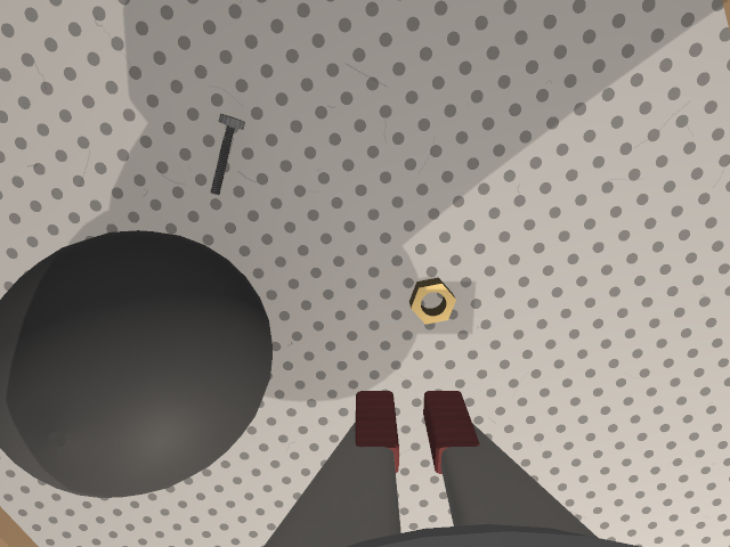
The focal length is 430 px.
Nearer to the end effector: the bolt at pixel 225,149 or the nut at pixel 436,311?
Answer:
The nut.
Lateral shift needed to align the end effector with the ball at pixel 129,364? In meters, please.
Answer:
Left: 0.056 m.
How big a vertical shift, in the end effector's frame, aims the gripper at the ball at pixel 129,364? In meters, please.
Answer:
Up: 0.017 m.
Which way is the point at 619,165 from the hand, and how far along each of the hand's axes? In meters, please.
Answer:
Right: 0.068 m / up: 0.049 m / forward: 0.051 m.
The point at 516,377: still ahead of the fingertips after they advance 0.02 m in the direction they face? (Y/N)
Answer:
Y.
